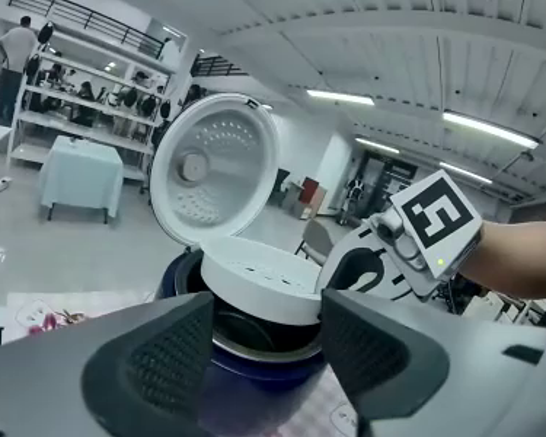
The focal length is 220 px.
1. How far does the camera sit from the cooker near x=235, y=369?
~207 millimetres
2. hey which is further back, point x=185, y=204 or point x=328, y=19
point x=328, y=19
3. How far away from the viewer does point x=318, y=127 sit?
~4641 millimetres
